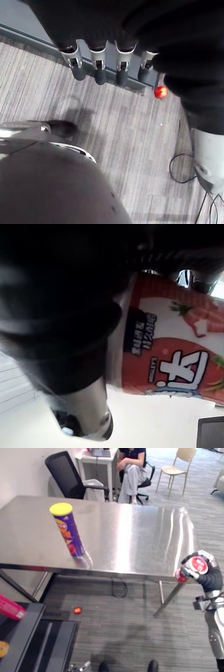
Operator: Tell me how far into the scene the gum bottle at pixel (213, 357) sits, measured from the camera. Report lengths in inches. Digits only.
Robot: 2.8
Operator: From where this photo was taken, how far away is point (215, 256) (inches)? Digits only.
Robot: 2.8
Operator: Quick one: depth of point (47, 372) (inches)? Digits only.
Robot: 2.5
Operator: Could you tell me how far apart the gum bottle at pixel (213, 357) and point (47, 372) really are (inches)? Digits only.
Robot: 2.7
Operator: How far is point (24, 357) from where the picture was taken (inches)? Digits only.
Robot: 2.4
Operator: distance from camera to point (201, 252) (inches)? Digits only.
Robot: 2.7
